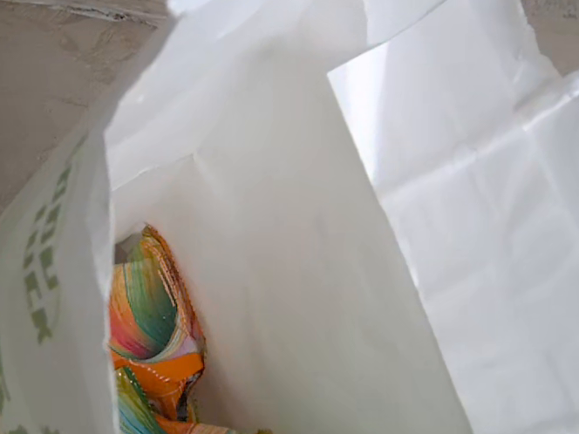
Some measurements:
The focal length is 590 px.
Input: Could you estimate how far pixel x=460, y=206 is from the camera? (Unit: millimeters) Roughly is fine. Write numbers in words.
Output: one hundred eighty millimetres
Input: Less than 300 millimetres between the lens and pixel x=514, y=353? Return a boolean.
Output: true
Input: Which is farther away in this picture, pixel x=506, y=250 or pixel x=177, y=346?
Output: pixel x=177, y=346
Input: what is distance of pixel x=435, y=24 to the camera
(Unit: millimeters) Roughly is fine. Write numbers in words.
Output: one hundred seventy-one millimetres
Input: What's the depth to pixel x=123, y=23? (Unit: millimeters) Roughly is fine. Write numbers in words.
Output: four hundred forty millimetres
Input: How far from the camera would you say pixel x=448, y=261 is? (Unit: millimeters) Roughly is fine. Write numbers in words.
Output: one hundred eighty-one millimetres
